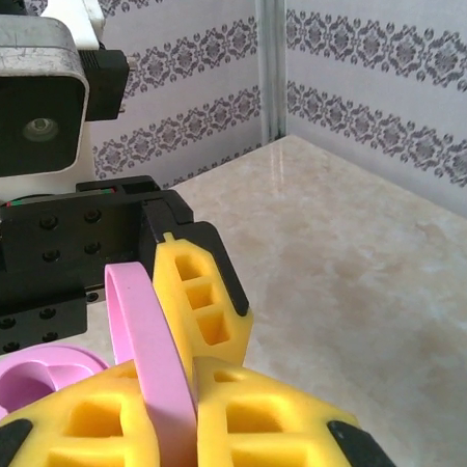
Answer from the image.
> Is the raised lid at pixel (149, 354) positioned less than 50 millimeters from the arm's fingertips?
Yes
